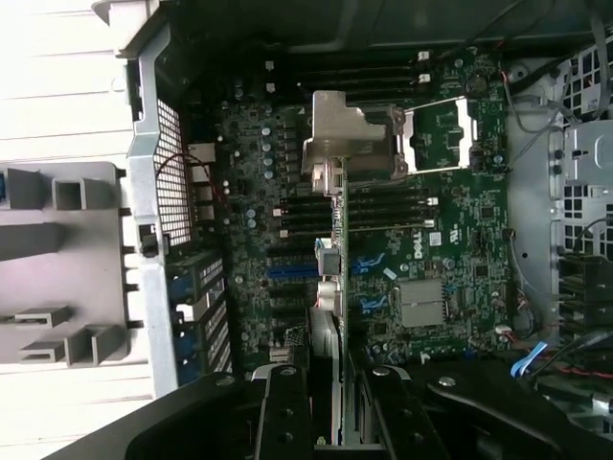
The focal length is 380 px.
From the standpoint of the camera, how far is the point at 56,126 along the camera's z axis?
1.253 feet

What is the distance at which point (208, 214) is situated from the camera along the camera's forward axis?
35.6cm

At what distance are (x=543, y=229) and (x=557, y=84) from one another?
14.8cm

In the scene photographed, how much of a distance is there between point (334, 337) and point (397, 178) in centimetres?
26.1

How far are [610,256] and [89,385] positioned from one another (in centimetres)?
52.9

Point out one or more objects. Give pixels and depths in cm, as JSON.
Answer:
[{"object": "green motherboard", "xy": [451, 240], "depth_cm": 37.8}]

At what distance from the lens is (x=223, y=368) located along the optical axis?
0.337 m

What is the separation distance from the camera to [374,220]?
371mm

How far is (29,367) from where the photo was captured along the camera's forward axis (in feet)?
1.321

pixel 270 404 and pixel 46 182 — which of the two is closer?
pixel 270 404

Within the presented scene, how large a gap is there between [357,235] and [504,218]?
14.9cm

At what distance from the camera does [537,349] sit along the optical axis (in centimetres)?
29.1

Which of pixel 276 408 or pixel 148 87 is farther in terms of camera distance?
pixel 148 87

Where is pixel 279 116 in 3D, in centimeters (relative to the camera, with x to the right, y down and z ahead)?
(-2.5, -11.4, 36.4)

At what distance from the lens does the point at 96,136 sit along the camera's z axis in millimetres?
383

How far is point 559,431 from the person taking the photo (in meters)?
0.077

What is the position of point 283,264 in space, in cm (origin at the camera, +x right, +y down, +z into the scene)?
(-2.2, 3.0, 37.6)

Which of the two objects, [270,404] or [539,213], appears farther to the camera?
[539,213]
